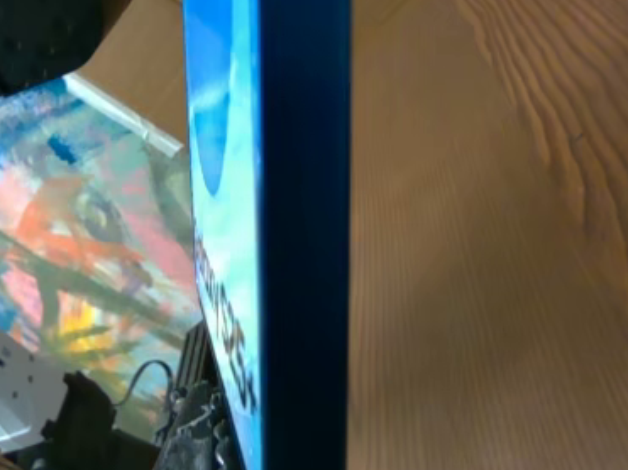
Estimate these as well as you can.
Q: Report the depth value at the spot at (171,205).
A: 40.6in or so.
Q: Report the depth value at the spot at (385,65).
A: 27.6in or so.
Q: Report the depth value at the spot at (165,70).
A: 32.7in or so.
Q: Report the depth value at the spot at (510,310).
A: 13.7in or so.
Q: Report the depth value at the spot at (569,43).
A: 17.4in or so.
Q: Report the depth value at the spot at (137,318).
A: 49.2in or so.
